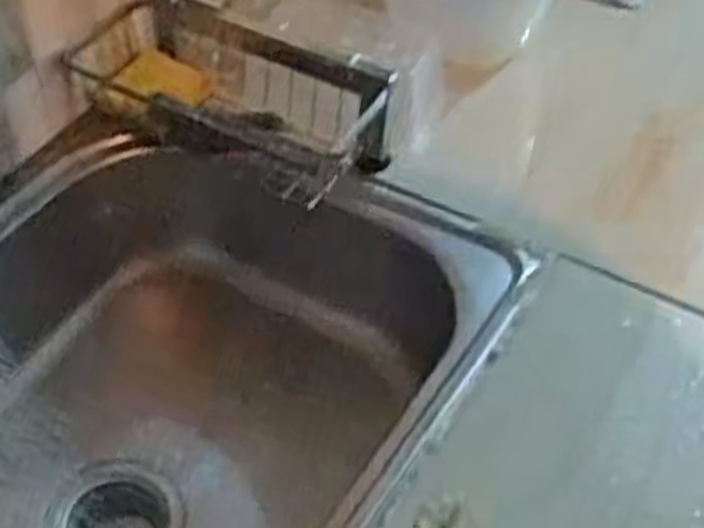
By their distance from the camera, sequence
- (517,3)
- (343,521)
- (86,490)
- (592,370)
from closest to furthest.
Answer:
(343,521) < (592,370) < (86,490) < (517,3)

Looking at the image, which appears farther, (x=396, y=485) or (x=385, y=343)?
(x=385, y=343)

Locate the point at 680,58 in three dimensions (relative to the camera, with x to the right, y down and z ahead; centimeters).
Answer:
(32.3, -20.5, 101.1)

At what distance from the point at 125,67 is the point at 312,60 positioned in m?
0.16

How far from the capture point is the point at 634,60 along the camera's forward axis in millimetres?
972

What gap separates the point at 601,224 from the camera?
2.736 ft

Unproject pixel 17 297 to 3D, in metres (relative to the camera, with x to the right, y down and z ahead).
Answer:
(-0.319, 0.032, 0.906)

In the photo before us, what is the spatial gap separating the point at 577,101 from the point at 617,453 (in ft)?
1.37

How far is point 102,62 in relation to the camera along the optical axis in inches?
31.29

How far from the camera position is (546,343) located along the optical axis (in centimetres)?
68.7

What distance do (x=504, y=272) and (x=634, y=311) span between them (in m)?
0.09

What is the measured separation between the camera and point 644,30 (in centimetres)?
95.0

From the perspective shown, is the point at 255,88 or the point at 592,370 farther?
the point at 255,88

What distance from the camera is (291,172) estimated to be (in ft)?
2.45

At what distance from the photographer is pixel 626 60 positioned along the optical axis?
3.226 ft

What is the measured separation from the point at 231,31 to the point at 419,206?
20.8cm

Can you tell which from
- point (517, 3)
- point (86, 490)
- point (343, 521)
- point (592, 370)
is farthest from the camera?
point (517, 3)

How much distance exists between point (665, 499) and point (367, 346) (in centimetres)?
29.6

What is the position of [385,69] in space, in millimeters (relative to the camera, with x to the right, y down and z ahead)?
(25, -148, 746)

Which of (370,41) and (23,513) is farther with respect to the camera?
(370,41)

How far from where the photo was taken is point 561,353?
0.68m

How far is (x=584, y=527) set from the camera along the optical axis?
1.944 feet

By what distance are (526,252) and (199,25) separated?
0.33 metres
